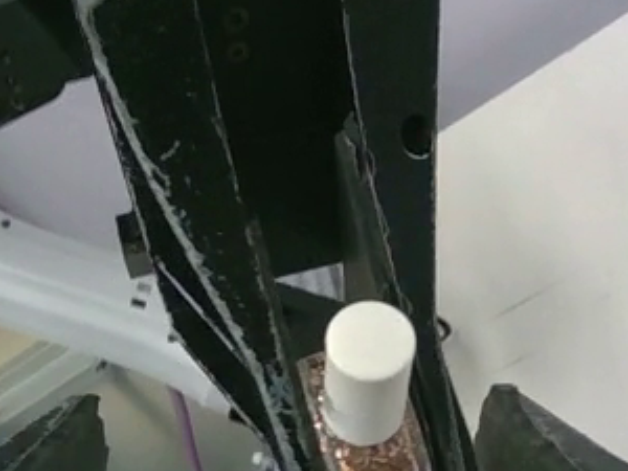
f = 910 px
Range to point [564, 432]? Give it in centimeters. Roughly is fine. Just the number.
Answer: 12
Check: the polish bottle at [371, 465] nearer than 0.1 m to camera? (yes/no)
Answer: No.
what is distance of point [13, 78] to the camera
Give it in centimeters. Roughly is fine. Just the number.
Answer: 32
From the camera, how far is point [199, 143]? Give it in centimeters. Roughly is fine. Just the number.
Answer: 18
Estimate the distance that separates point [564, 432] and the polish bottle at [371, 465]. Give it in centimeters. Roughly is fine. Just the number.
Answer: 7
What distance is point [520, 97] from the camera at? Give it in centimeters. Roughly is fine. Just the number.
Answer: 72
